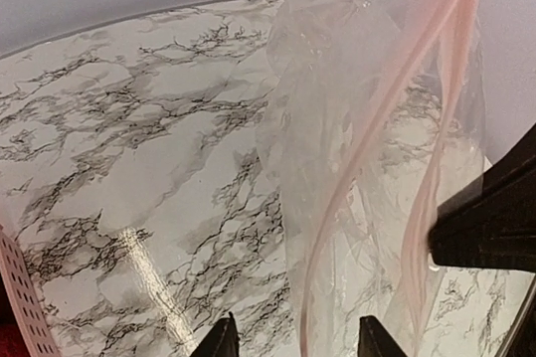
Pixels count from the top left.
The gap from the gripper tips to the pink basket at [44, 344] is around 0.236 m.
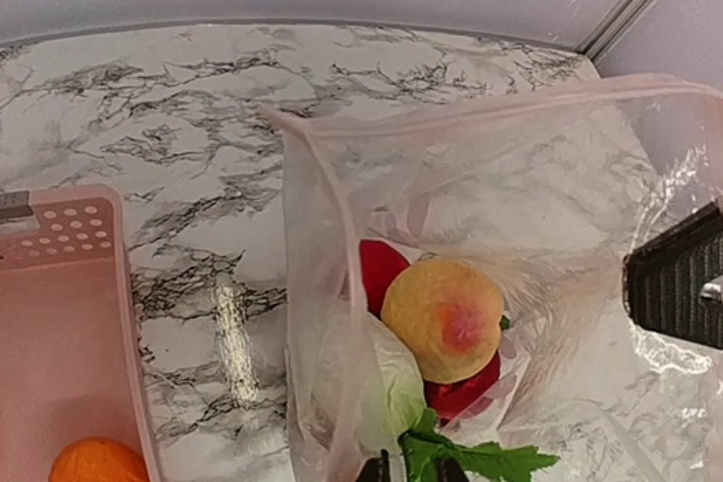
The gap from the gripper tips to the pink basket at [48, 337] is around 0.308 m.
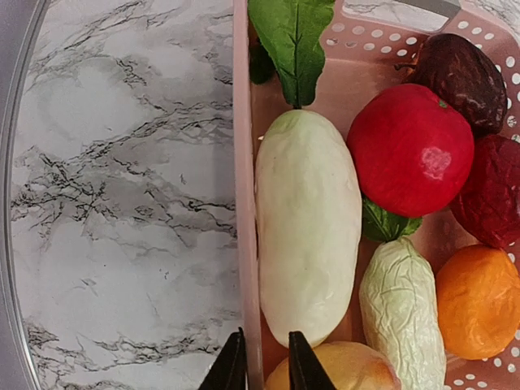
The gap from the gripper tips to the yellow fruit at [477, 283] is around 0.133 m.
